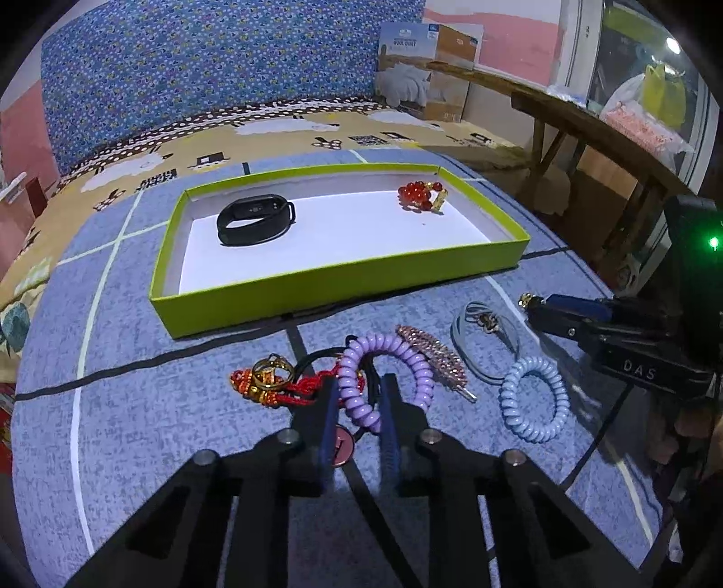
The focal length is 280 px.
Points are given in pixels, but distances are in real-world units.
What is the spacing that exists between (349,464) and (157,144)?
1.112 m

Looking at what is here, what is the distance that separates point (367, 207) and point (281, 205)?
82 mm

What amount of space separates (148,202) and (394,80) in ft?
4.328

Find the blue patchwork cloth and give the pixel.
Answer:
(135, 429)

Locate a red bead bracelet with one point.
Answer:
(420, 195)

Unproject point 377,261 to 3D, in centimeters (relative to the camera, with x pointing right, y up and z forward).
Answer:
(1.1, 2.8, 15.6)

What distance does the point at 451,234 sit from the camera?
23.9 centimetres

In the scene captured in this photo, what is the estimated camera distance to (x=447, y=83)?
90.9cm

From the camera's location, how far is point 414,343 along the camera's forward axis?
5.99 inches

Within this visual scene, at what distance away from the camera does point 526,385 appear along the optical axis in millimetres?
144

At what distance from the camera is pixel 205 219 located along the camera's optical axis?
0.226m

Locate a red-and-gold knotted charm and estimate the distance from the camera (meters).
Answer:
(266, 384), 0.124 meters

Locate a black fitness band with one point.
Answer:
(255, 219)

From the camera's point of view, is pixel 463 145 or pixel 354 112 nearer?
pixel 463 145

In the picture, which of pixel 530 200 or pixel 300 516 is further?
pixel 530 200

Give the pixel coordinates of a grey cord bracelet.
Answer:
(483, 334)

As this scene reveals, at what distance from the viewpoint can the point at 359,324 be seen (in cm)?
16.1

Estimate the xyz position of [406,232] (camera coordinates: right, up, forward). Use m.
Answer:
(0.042, 0.067, 0.231)

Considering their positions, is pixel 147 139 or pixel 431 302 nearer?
pixel 431 302

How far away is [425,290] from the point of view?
7.33 inches

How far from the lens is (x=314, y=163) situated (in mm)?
321

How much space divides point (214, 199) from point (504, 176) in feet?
2.461

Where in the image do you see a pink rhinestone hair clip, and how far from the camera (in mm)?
[434, 353], 152 mm
